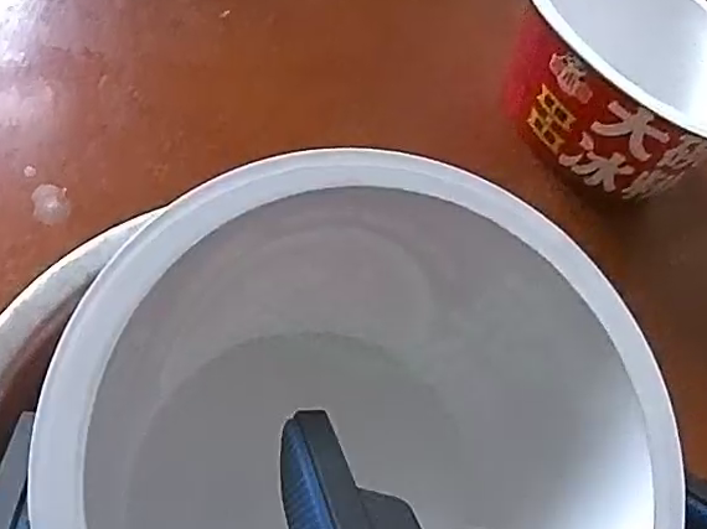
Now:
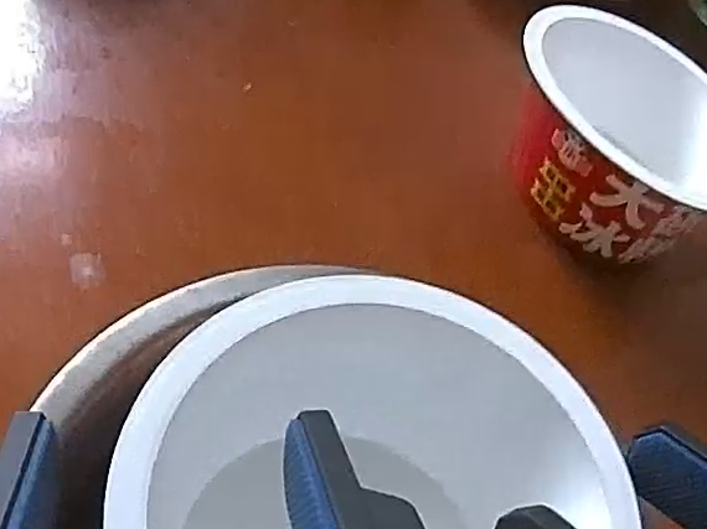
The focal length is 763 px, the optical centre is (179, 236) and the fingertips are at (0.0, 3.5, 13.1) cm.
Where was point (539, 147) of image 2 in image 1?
[536, 74]
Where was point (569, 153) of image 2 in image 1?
[569, 78]
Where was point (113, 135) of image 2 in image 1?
[81, 65]
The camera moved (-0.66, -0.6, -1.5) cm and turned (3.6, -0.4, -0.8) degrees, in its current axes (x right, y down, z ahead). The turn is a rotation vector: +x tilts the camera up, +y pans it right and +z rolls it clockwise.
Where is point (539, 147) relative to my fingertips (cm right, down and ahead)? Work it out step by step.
Same point in image 1: (536, 74)
Lens distortion: too large to triangulate
Depth ~ 25.0 cm
Right of the camera ~ 12.9 cm
Down from the camera ~ -3.2 cm
Offset = (right, down, depth) - fingertips = (12.9, -3.2, 25.0) - (0.0, 3.5, 13.1) = (12.9, -6.7, 11.9) cm
Between the fingers? no
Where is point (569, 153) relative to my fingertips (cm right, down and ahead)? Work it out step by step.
Same point in image 1: (569, 78)
Lens distortion: too large to triangulate
Depth ~ 23.0 cm
Right of the camera ~ 13.0 cm
Down from the camera ~ -2.8 cm
Offset = (right, down, depth) - fingertips = (13.0, -2.8, 23.0) - (0.0, 3.5, 13.1) = (13.0, -6.3, 9.9) cm
Between the fingers? no
